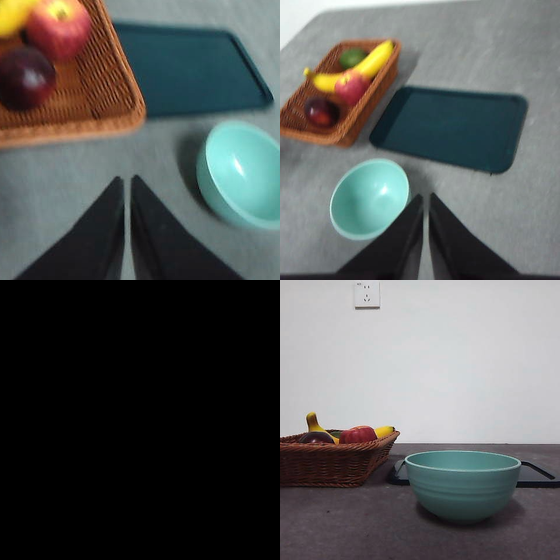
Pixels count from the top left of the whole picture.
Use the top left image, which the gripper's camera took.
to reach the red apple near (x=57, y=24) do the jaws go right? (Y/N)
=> N
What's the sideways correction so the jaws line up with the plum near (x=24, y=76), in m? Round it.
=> 0.10 m to the left or so.
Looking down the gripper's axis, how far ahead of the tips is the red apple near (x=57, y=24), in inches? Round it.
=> 11 in more.
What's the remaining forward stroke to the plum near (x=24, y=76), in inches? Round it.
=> The plum near (x=24, y=76): 9 in.
